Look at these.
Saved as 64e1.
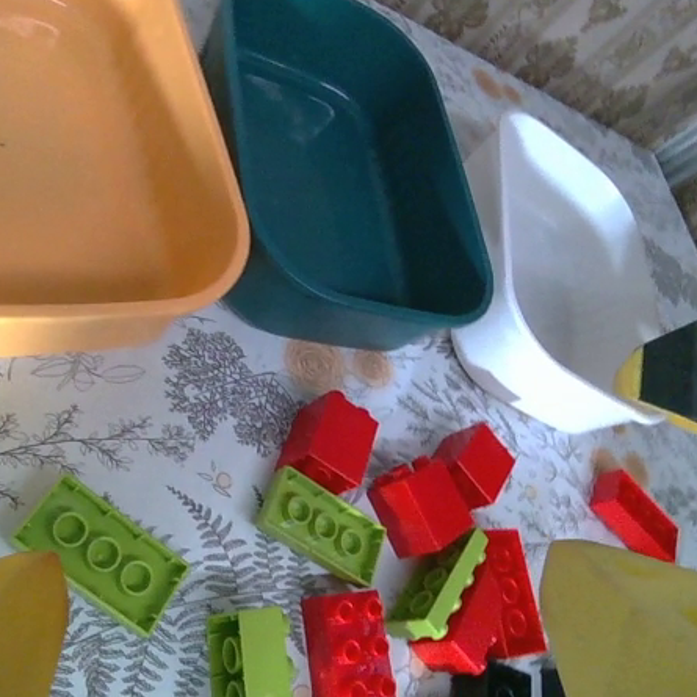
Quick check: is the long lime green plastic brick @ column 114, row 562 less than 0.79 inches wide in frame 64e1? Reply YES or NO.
NO
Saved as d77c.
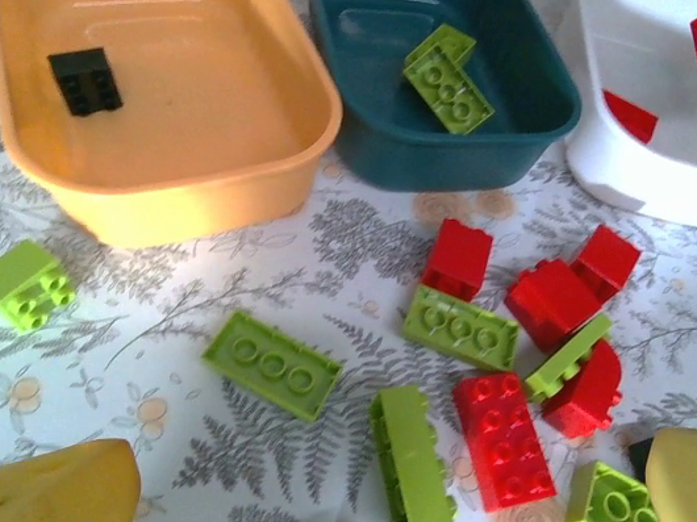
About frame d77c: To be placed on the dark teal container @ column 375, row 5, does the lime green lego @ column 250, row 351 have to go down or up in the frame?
up
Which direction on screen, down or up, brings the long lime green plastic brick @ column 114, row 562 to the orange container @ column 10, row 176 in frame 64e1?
up
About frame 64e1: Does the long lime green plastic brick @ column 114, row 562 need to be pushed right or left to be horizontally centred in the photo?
right
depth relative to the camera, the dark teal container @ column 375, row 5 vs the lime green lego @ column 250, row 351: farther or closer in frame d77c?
farther
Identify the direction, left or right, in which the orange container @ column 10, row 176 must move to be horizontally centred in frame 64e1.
right
